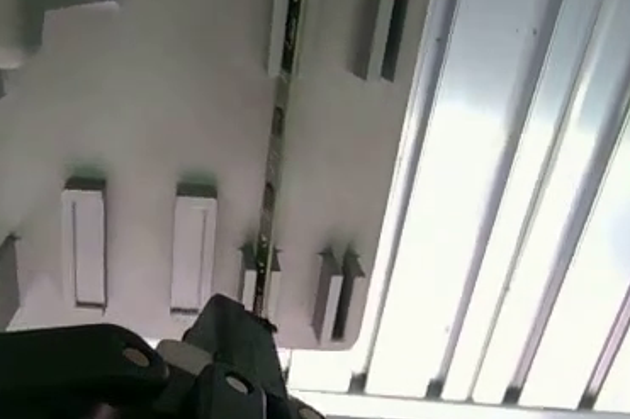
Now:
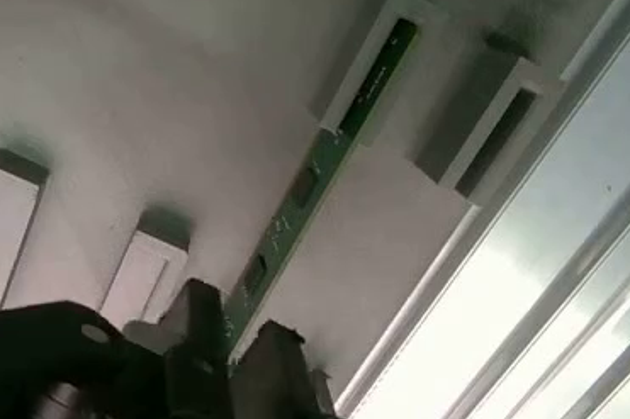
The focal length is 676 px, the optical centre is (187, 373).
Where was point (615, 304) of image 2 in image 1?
[568, 113]
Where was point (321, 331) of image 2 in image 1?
[338, 225]
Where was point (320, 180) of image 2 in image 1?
[283, 112]
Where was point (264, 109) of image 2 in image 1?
[232, 79]
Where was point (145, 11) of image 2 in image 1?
[129, 48]
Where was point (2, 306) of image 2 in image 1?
[106, 285]
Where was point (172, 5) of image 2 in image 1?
[145, 37]
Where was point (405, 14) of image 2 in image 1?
out of view
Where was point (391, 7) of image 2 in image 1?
out of view
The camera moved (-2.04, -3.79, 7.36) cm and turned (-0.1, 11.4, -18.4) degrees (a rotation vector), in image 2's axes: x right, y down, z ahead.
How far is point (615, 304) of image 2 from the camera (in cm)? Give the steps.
Same point in image 1: (568, 113)
Lens distortion: small
Without the rotation = (568, 113) rotated by (0.1, -11.4, 18.4) degrees = (463, 237)
Parallax in x = 463 - 615 = -152 px
Pixels from centre = 463 - 187 = 276 px
Depth = (focal length * move right - pixels from centre * move ahead) / parallax = (676 * (-2.04) - 276 * 7.36) / (-152) = (-1379.04 - 2031.36) / (-152) = -3410.4 / (-152) = 22.4 cm
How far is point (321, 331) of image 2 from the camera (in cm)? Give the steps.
Same point in image 1: (338, 225)
Lens distortion: small
Without the rotation = (338, 225) rotated by (0.1, -11.4, 18.4) degrees = (241, 261)
Parallax in x = 241 - 321 = -80 px
Pixels from centre = 241 - 187 = 54 px
Depth = (focal length * move right - pixels from centre * move ahead) / parallax = (676 * (-2.04) - 54 * 7.36) / (-80) = (-1379.04 - 397.44) / (-80) = -1776.48 / (-80) = 22.2 cm
